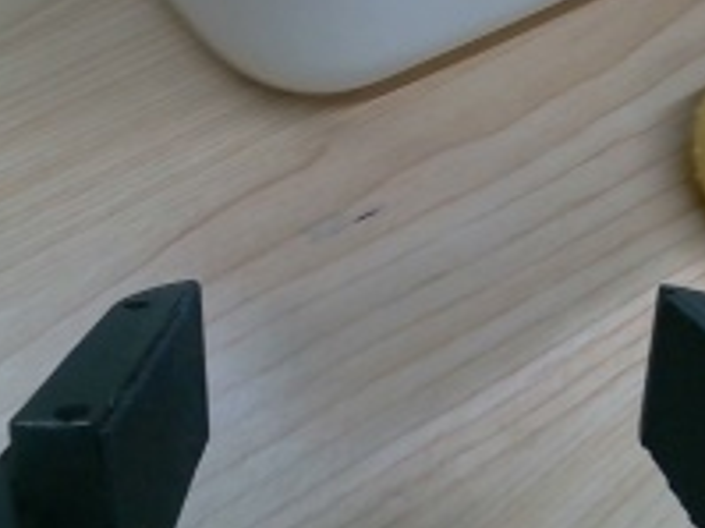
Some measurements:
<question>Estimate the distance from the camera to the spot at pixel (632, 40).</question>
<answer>21.3 centimetres.</answer>
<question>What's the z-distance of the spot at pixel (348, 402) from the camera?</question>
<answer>15.4 centimetres.</answer>
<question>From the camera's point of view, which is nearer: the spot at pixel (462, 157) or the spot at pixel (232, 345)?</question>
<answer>Looks like the spot at pixel (232, 345).</answer>
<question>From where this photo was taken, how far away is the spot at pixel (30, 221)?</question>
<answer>The depth is 17.1 centimetres.</answer>
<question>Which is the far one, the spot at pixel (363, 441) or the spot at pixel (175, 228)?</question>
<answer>The spot at pixel (175, 228) lies farther out.</answer>
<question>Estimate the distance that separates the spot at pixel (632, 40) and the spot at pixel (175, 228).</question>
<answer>I get 13.4 centimetres.</answer>
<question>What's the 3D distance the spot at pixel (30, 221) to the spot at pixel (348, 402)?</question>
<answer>Best guess: 8.2 centimetres.</answer>
